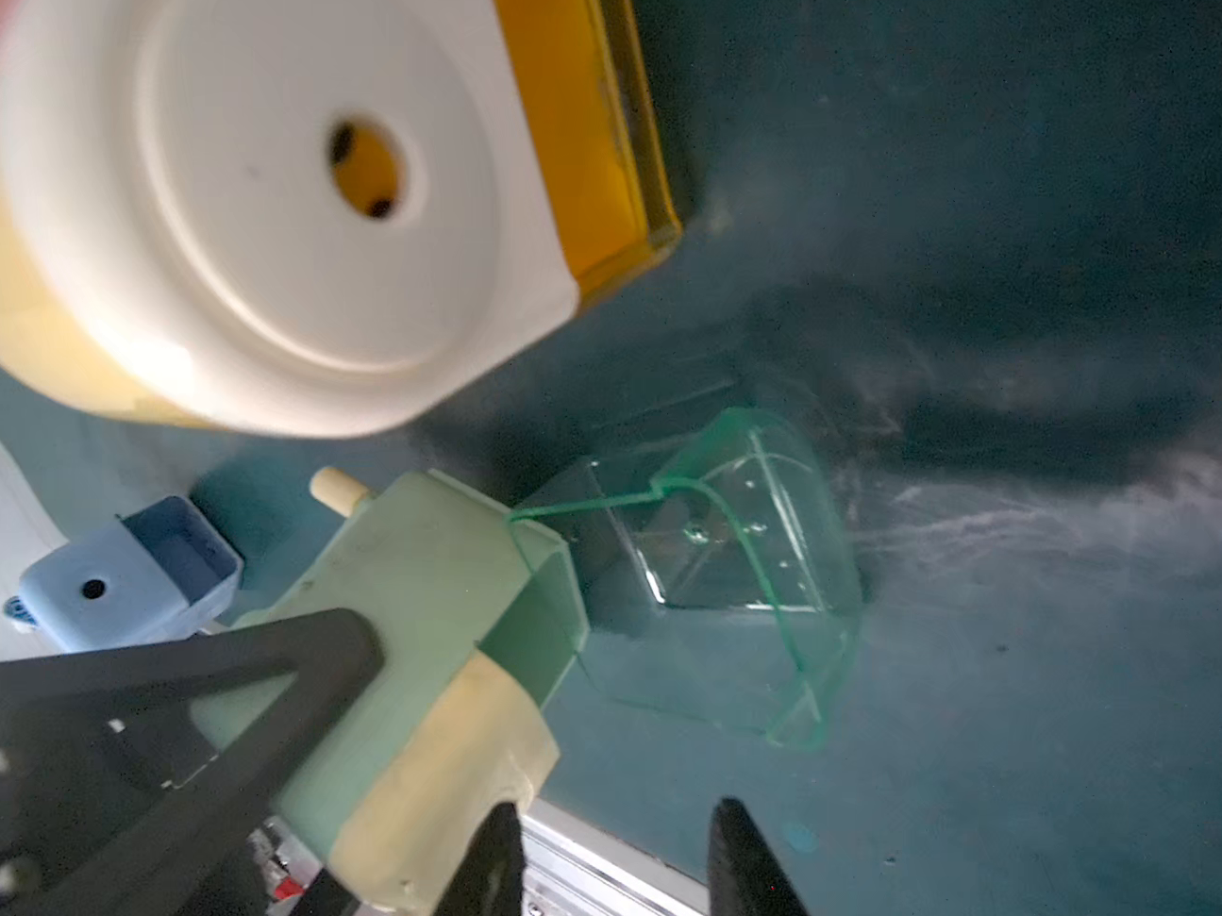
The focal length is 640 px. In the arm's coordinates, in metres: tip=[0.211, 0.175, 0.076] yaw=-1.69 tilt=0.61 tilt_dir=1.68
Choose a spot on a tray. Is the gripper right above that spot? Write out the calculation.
Tray: pixel (740, 591)
Going straight down, the gripper lands at: (776, 572)
Gap right in the image ≈ -0.008 m
Gap up in the image ≈ -0.009 m
Image right, in the arm's axes = (cos(yaw), sin(yaw)) = (cos(-1.69), sin(-1.69)) = (-0.119, -0.993)
Image up, in the arm's axes = (-sin(yaw), cos(yaw)) = (0.993, -0.119)
Move = gap right * image right + gap up * image up = -0.008 * (-0.119, -0.993) + (-0.009) * (0.993, -0.119) = (-0.008, 0.009) m
Goal = tip + move = (0.211, 0.175) + (-0.008, 0.009) = (0.203, 0.184) m
Distance to move = sqrt((-0.008)^2 + 0.009^2) = 0.012 m
Lined up (within 0.02 m)? 0.012 < 0.02, so yes
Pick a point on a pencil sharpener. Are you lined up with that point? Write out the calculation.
Pencil sharpener: pixel (424, 572)
Going straight down, the gripper lands at: (776, 572)
Gap right in the image ≈ -0.071 m
Gap up in the image ≈ -0.005 m
Image right, in the arm's axes = (cos(yaw), sin(yaw)) = (cos(-1.69), sin(-1.69)) = (-0.119, -0.993)
Image up, in the arm's axes = (-sin(yaw), cos(yaw)) = (0.993, -0.119)
Move = gap right * image right + gap up * image up = -0.071 * (-0.119, -0.993) + (-0.005) * (0.993, -0.119) = (0.003, 0.071) m
Goal = tip + move = (0.211, 0.175) + (0.003, 0.071) = (0.214, 0.246) m
Distance to move = sqrt(0.003^2 + 0.071^2) = 0.071 m
Lined up (within 0.02 m)? 0.071 >= 0.02, so no
